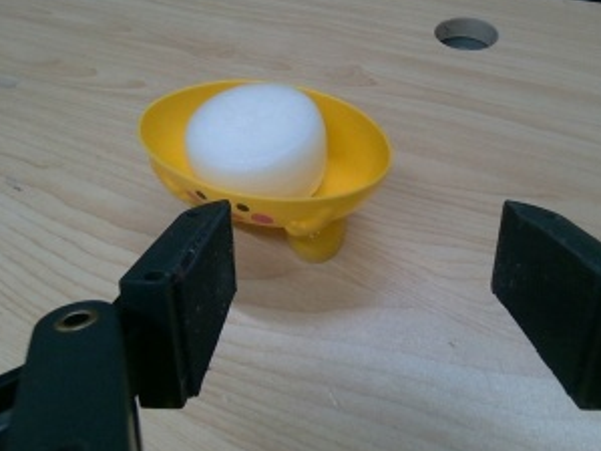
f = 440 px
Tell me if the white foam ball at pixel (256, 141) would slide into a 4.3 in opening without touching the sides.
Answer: yes
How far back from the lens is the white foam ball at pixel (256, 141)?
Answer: 0.189 m
